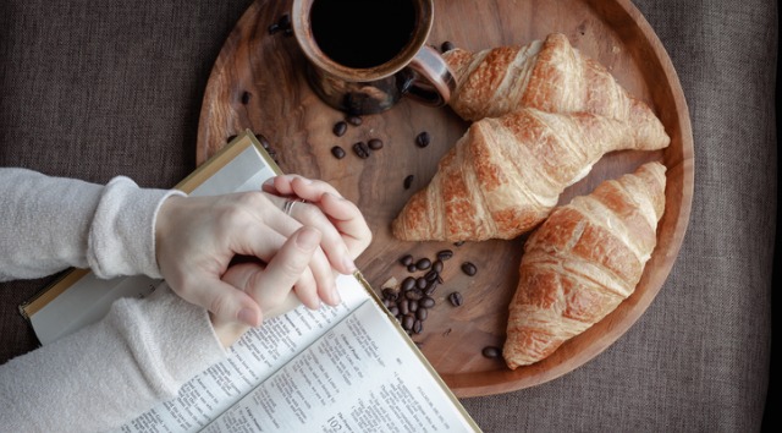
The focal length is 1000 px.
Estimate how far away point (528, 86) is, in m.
0.648
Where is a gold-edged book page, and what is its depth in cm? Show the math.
Position in the image: (182, 186)
Edge pixels: (21, 313), (255, 140)
Size in the image = √((255 − 21)² + (313 − 140)²) = 291 px
Actual size ≈ 19.3 cm
Depth = focal length × actual size / size in the image = 1000 × 19.3 / 291 = 66.3 cm
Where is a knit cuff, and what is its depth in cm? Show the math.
Position in the image: (126, 230)
Edge pixels: (114, 275), (137, 185)
Size in the image = √((137 − 114)² + (275 − 185)²) = 93 px
Actual size ≈ 5.6 cm
Depth = focal length × actual size / size in the image = 1000 × 5.6 / 93 = 60.2 cm
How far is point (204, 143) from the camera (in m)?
0.668
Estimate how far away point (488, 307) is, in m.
0.676
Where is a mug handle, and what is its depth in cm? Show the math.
Position in the image: (429, 78)
Edge pixels: (423, 47), (435, 105)
Size in the image = √((435 − 423)² + (105 − 47)²) = 59 px
Actual size ≈ 3.7 cm
Depth = focal length × actual size / size in the image = 1000 × 3.7 / 59 = 62.7 cm
